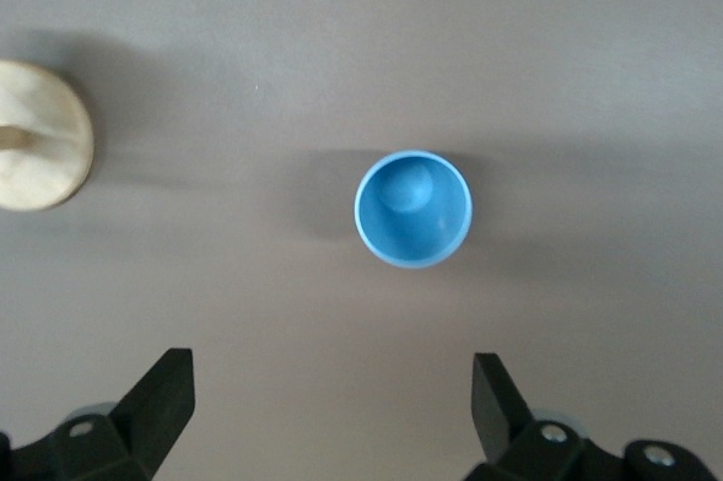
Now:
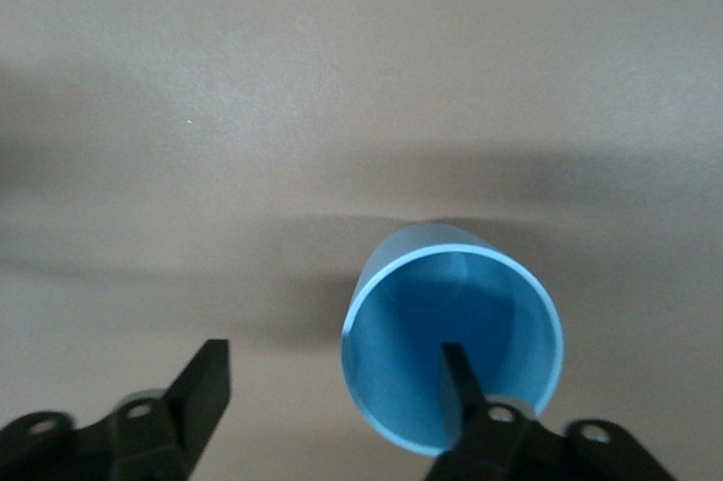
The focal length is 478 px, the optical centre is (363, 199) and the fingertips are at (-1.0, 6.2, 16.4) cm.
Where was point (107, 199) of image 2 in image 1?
[201, 137]
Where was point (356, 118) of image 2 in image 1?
[364, 86]
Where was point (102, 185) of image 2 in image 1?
[198, 128]
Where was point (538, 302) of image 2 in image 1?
[462, 195]
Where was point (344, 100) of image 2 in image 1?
[356, 74]
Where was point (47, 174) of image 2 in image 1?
[162, 120]
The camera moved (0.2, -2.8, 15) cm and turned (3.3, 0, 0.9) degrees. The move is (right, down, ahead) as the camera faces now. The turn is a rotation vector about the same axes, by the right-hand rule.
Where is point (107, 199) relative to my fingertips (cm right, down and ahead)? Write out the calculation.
Same point in image 1: (201, 137)
Lens distortion: small
With the camera's turn undone = (201, 137) rotated by (-3.3, 0, -0.9) degrees = (201, 167)
Shift in x = 201 - 107 = 94 px
Pixels from centre = 201 - 363 = -162 px
Depth = (focal length * move right - pixels from centre * move ahead) / shift = (478 * 0.2 - (-162) * 15) / 94 = (95.6 - (-2430)) / 94 = 2525.6 / 94 = 26.9 cm
Right of the camera ~ -14.6 cm
Down from the camera ~ 0.0 cm
Offset = (right, down, depth) - fingertips = (-14.6, 0.0, 26.9) - (-1.0, 6.2, 16.4) = (-13.6, -6.2, 10.5) cm
Between the fingers? no
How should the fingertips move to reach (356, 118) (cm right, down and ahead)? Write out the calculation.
Same point in image 1: (364, 86)
Lens distortion: small
With the camera's turn undone = (364, 86) rotated by (-3.3, 0, -0.9) degrees = (362, 115)
Shift in x = 362 - 356 = 6 px, too small to triangulate
Depth by eye ~ 25.8 cm
Right of the camera = (x - centre x) * depth / focal length = (356 - 363) * 25.8 / 478 = -0.4 cm
Down from the camera = (y - centre y) * depth / focal length = (118 - 199) * 25.8 / 478 = -4.4 cm
Offset = (right, down, depth) - fingertips = (-0.4, -4.4, 25.8) - (-1.0, 6.2, 16.4) = (0.6, -10.6, 9.4) cm
Between the fingers? no
